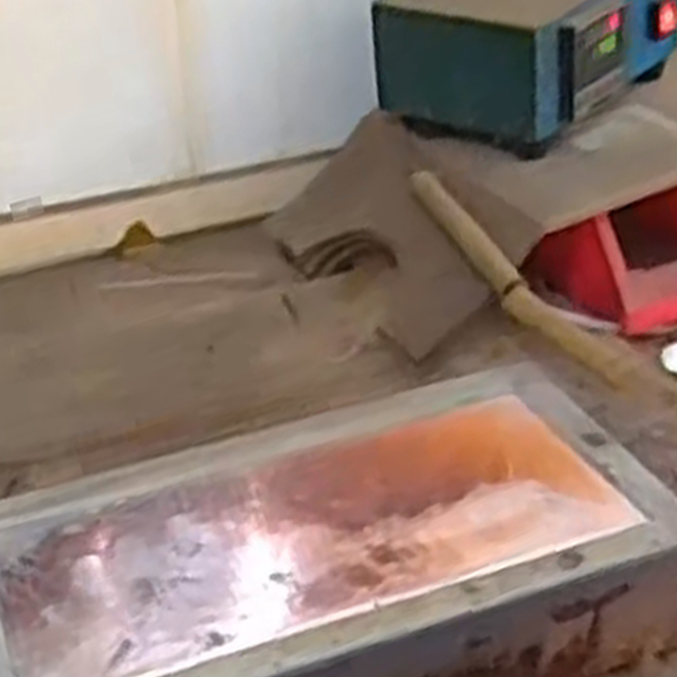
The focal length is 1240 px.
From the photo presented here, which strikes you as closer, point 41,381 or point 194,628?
point 194,628

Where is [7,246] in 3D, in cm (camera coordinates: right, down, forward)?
(-26.8, -7.3, 100.8)

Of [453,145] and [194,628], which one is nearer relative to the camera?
[194,628]

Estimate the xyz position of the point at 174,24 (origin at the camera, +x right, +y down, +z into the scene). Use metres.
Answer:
(-0.130, -0.247, 1.003)

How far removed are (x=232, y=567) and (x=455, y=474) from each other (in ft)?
0.419

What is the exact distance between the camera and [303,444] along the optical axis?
649 millimetres

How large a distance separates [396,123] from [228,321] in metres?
0.208

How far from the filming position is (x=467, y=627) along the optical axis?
534mm

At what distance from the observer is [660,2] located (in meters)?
0.959

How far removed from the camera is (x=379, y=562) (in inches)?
21.89

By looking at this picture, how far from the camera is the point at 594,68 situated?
913mm

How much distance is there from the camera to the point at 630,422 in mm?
671

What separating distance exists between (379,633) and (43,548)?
0.164 meters

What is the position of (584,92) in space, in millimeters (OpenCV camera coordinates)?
(177, -176, 921)

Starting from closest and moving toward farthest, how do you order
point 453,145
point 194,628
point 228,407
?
point 194,628 < point 228,407 < point 453,145

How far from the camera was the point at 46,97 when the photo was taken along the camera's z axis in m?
0.981

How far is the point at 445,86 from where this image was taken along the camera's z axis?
0.921 metres

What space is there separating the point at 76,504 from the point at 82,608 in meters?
0.077

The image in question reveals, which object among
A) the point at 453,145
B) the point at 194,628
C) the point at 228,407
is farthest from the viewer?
the point at 453,145

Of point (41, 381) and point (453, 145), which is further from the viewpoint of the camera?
point (453, 145)

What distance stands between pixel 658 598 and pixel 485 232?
13.07 inches

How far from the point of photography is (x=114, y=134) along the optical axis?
1015 millimetres

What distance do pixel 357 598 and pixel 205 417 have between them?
295 millimetres
